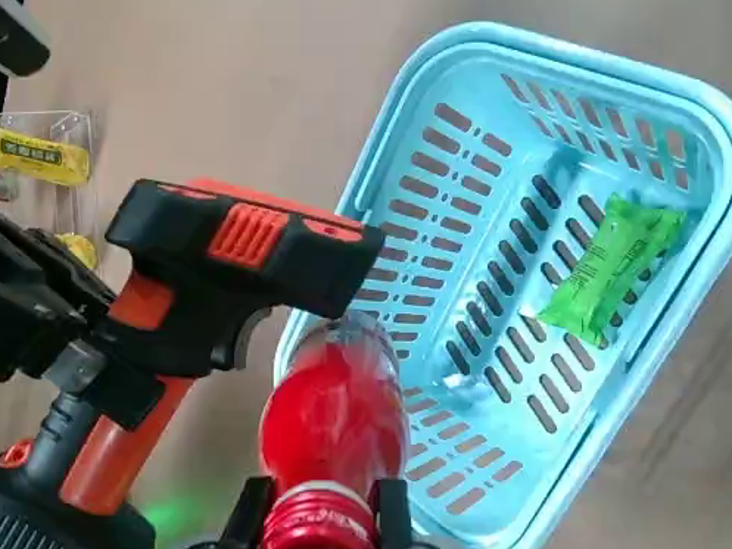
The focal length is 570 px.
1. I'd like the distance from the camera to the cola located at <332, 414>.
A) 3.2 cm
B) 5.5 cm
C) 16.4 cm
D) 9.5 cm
C
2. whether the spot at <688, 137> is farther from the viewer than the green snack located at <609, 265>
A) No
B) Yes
A
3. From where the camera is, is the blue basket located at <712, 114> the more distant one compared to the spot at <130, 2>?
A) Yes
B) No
B
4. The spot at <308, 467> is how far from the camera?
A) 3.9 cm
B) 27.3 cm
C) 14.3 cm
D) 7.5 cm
C
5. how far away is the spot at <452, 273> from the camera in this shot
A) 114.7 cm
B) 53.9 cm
B
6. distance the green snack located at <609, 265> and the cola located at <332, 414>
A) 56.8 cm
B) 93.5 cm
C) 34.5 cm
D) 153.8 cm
C
